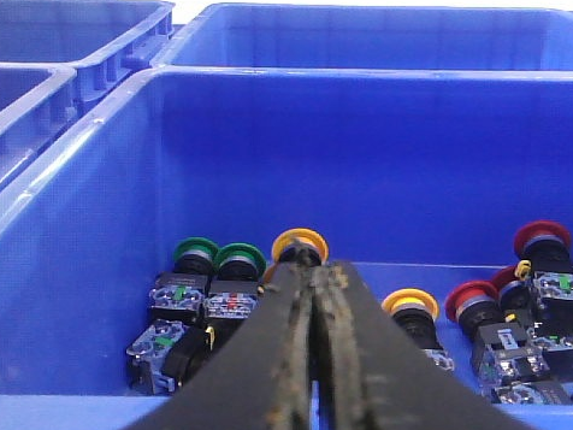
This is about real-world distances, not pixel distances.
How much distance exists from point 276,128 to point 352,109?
0.187ft

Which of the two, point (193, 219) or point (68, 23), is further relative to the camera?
point (68, 23)

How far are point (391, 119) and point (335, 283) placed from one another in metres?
0.325

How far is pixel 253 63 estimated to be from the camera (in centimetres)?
72.3

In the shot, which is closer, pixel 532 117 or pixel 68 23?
pixel 532 117

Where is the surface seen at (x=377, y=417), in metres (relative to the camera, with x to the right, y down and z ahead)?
(0.010, 0.022, 0.067)

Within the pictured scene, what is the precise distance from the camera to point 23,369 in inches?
9.48

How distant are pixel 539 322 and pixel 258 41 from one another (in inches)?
18.81

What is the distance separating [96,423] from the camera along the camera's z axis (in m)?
0.149

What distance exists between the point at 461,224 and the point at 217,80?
0.218 m

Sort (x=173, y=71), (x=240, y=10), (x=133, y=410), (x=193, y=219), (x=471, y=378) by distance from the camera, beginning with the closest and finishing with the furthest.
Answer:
1. (x=133, y=410)
2. (x=471, y=378)
3. (x=173, y=71)
4. (x=193, y=219)
5. (x=240, y=10)

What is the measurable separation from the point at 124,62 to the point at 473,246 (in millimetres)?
337

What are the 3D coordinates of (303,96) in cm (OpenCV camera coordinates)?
(1.2, -8.4, 41.6)

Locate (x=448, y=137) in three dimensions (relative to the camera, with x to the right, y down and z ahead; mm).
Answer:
(119, -56, 426)

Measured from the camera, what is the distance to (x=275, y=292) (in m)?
0.113

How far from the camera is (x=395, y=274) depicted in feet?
1.539

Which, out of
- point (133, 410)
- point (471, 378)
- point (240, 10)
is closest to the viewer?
point (133, 410)

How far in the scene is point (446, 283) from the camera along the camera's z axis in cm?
45.9

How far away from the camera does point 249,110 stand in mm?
422

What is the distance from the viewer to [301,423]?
0.248ft

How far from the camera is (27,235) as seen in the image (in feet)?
0.789

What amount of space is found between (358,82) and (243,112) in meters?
0.085

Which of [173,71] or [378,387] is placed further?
[173,71]
